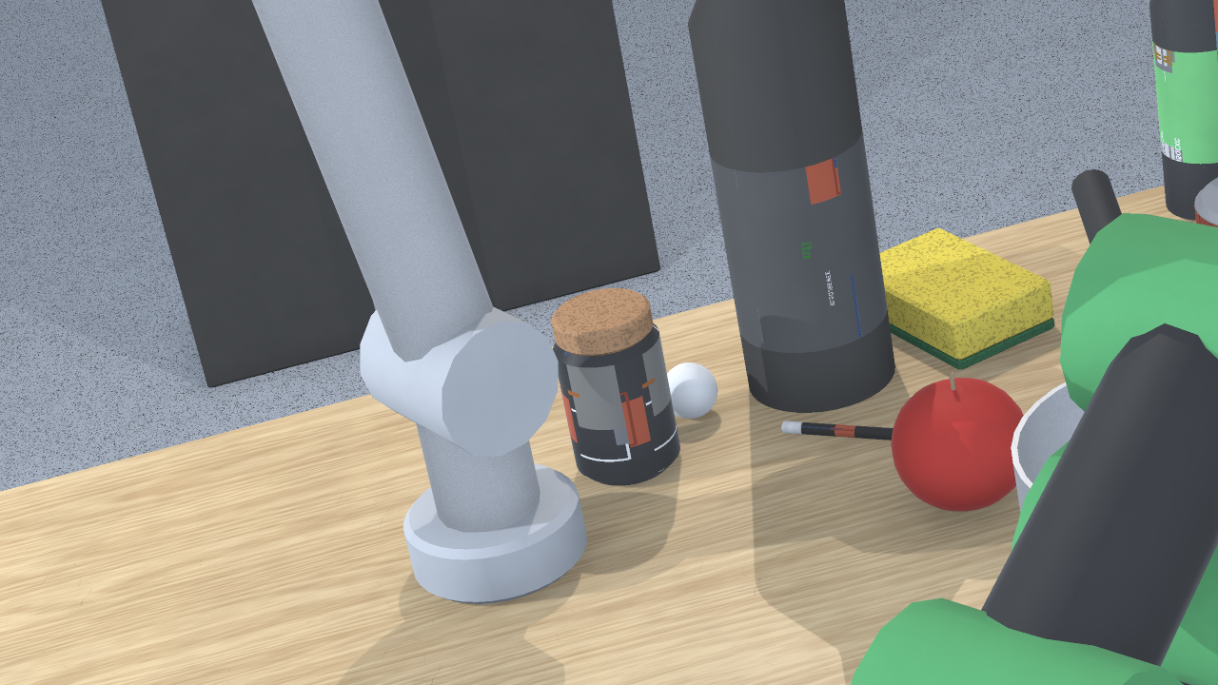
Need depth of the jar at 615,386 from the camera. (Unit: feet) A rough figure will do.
5 feet
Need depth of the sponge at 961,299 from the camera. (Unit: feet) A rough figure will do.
5 feet
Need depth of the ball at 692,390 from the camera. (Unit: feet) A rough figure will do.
5 feet
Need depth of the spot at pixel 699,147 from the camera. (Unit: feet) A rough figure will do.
12 feet
